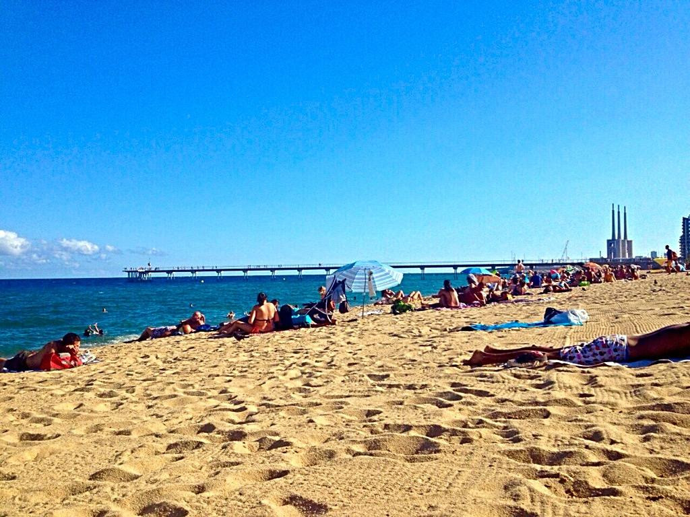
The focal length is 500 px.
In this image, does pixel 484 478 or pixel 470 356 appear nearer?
pixel 484 478

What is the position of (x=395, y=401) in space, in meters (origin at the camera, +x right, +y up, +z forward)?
(0.39, -1.09, 3.85)

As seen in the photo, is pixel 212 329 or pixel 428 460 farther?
pixel 212 329

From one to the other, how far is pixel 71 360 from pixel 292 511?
672cm

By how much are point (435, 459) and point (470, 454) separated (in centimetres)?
19

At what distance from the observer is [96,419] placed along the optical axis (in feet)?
13.4

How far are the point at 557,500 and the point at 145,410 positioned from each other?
134 inches

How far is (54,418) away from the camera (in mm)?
4199

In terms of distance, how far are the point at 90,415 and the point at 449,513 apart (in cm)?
343

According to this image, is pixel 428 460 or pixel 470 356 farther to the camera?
pixel 470 356

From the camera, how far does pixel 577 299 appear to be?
45.0 feet

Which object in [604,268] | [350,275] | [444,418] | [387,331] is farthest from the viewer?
[604,268]

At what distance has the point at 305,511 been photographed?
215 cm

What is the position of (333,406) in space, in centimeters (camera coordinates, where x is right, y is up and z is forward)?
(-8, -113, 384)

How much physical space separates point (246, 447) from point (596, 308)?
9.38 m

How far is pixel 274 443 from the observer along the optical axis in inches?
121

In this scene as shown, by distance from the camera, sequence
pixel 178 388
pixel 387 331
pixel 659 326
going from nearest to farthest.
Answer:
1. pixel 178 388
2. pixel 659 326
3. pixel 387 331

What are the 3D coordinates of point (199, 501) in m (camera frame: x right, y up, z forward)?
(-0.67, -1.12, 2.32)

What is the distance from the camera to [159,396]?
15.8 feet

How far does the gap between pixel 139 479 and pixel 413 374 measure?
281cm

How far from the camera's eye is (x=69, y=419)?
4.16 meters

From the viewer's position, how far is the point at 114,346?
1127 centimetres

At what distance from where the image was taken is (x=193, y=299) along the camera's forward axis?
118 feet
